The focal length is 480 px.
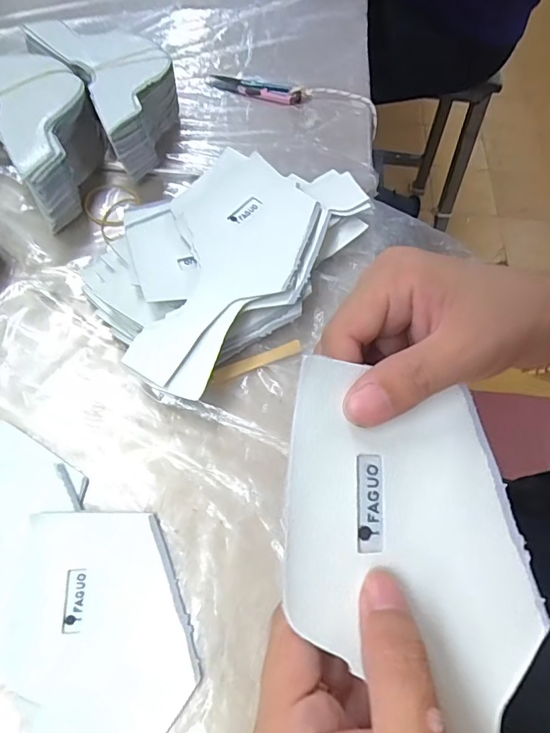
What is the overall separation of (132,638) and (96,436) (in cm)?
12.9

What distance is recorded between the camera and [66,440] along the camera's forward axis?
0.331 m

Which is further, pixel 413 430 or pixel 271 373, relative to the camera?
pixel 271 373

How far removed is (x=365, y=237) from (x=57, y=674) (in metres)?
0.386

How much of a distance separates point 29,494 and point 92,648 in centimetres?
10.2

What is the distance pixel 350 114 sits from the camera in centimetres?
50.7

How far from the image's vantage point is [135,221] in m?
0.383

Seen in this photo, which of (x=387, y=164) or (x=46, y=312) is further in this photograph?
(x=387, y=164)

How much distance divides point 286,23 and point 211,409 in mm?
492

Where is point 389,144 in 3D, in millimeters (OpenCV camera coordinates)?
(428, -832, 1798)

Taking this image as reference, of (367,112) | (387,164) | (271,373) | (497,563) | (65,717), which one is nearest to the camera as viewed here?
(497,563)

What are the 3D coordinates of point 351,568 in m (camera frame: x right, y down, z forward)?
(0.027, 0.072, 0.172)

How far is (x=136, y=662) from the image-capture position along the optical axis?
27.8 cm

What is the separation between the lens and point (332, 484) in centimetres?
17.6

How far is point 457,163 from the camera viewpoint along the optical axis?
1077mm

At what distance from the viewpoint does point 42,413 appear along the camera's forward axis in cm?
33.7

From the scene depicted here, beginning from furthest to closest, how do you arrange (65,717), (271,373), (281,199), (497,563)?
(281,199)
(271,373)
(65,717)
(497,563)

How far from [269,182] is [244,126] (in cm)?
11.5

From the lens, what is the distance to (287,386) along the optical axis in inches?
14.33

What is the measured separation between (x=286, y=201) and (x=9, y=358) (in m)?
0.253

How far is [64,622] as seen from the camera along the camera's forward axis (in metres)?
0.282

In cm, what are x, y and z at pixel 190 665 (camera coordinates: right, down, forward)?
(-4.9, 17.5, 28.0)

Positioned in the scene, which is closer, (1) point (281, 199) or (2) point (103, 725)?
(2) point (103, 725)
